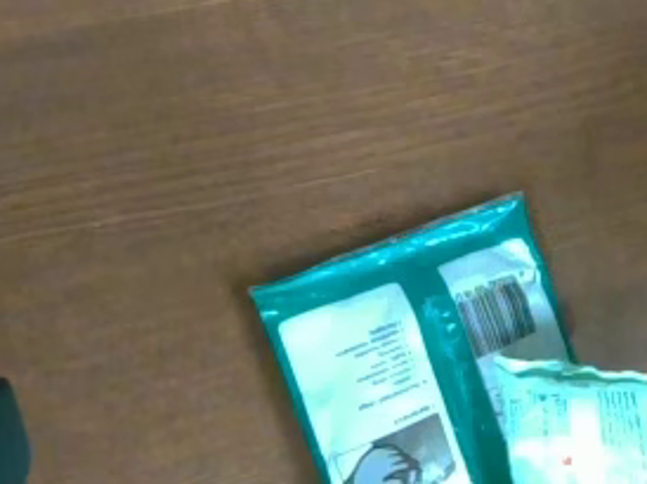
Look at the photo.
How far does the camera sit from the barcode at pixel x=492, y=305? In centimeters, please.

36.7 centimeters

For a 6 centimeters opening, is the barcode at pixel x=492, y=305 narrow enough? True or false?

true

